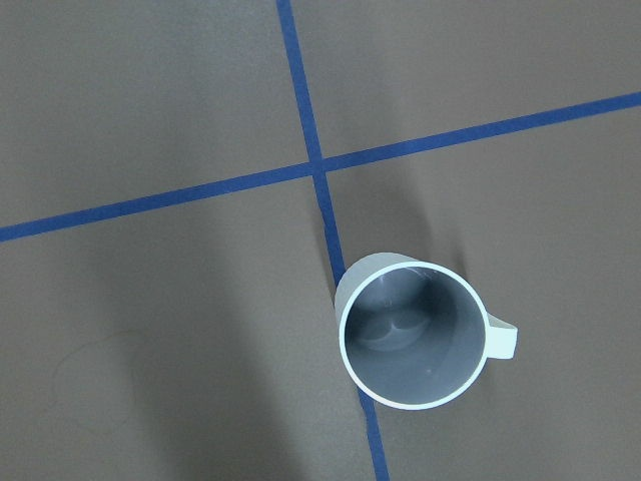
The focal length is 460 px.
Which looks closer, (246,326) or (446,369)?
(446,369)

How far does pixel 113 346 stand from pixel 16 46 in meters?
0.230

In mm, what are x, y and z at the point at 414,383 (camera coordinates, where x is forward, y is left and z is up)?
(287, -57, -89)

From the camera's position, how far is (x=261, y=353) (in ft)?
1.155

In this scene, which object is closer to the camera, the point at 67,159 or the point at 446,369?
the point at 446,369

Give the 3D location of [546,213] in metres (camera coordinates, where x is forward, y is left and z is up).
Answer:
(0.352, -0.171, 0.019)

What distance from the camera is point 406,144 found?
1.134ft

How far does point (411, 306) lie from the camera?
348mm

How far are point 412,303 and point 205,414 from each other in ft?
0.585

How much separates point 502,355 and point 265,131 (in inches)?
8.65

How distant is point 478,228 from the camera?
0.351 meters

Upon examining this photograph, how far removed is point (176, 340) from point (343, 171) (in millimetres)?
178

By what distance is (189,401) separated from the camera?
1.157 feet

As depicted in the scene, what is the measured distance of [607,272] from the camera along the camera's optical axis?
35.6 centimetres

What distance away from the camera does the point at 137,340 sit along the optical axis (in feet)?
1.144

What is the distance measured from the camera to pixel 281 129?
34.2cm

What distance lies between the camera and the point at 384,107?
344mm

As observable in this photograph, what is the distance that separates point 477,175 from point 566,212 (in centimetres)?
7.4

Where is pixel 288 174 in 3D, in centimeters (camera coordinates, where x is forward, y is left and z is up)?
(34.4, 2.4, 4.8)

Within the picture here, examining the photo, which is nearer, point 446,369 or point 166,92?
point 446,369

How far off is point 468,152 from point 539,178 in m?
0.058
